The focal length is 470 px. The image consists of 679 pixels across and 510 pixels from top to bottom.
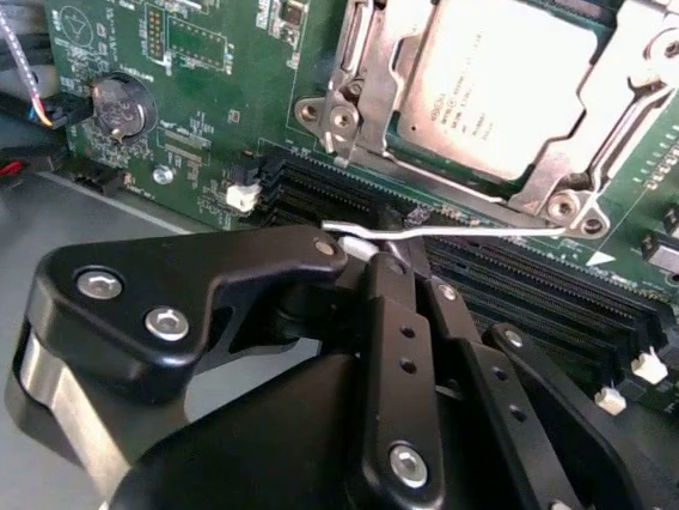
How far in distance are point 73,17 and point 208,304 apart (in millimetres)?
134

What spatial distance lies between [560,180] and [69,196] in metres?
0.181

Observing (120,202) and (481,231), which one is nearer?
(481,231)

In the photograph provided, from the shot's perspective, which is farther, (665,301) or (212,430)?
(665,301)

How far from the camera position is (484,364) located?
92 millimetres

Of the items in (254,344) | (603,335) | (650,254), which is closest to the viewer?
(254,344)

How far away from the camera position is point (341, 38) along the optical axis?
0.423 ft

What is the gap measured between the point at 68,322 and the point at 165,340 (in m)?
0.013

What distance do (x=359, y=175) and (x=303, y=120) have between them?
2.5 cm

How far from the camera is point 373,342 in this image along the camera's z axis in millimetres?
84

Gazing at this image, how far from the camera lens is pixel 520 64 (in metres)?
0.116

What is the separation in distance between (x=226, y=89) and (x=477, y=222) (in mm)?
93

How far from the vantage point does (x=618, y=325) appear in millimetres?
155

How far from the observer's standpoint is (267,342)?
0.359 feet

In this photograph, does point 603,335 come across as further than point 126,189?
No

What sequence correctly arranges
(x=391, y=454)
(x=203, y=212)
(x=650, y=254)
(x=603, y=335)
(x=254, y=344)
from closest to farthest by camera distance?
1. (x=391, y=454)
2. (x=254, y=344)
3. (x=650, y=254)
4. (x=603, y=335)
5. (x=203, y=212)

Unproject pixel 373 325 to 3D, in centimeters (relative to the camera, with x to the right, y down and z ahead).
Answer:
(0.6, 1.3, 8.9)

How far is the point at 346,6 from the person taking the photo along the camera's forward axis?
0.129 meters

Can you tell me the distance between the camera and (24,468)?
0.389 feet

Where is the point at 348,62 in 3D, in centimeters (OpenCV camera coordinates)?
(0.3, -5.3, 13.1)

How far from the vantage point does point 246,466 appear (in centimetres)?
6.0

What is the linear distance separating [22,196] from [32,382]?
140 mm

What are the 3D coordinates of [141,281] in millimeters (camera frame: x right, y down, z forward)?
(-32, 4, 78)
